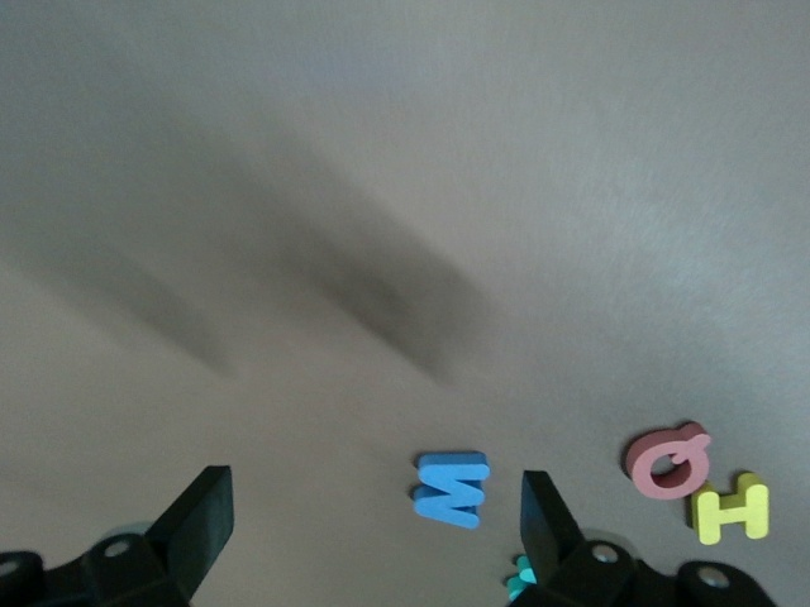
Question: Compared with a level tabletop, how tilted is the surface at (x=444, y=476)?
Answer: ~3 degrees

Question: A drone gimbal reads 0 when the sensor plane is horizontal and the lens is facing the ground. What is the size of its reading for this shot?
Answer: ~21 degrees

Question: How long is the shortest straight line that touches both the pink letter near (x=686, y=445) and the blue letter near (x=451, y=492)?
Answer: ~6.0 cm

